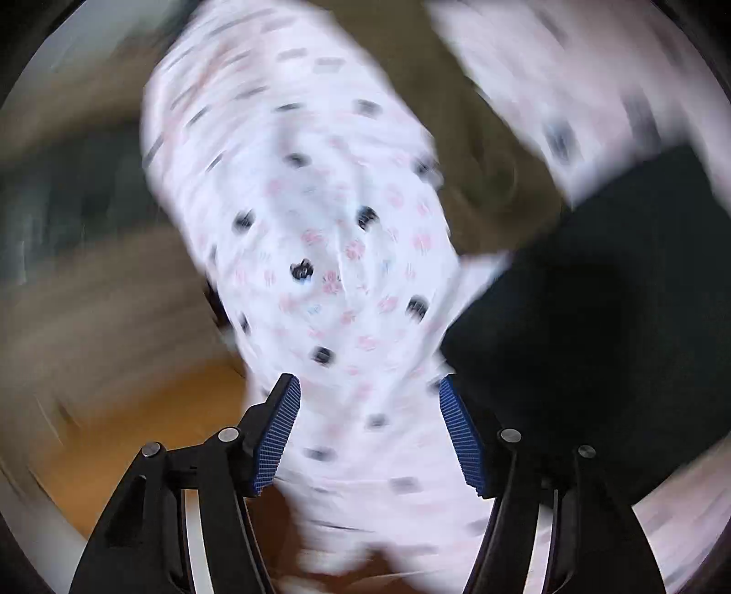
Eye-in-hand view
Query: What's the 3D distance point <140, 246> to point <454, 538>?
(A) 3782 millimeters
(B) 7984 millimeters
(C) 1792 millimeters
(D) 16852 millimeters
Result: C
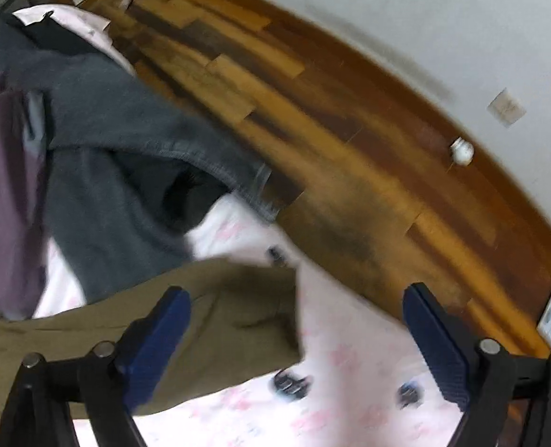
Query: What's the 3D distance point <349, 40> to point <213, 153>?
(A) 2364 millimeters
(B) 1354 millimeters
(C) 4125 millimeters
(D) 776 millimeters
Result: D
